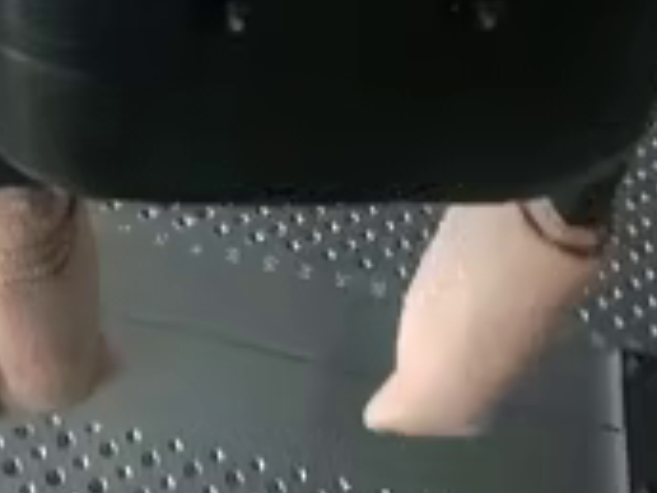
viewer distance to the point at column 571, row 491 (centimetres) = 57
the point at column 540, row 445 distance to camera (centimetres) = 58
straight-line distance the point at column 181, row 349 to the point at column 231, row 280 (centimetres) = 5
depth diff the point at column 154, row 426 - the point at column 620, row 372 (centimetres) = -9
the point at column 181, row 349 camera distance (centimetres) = 56
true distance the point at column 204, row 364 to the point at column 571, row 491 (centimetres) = 19
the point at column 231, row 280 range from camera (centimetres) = 60
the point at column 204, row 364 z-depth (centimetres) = 56
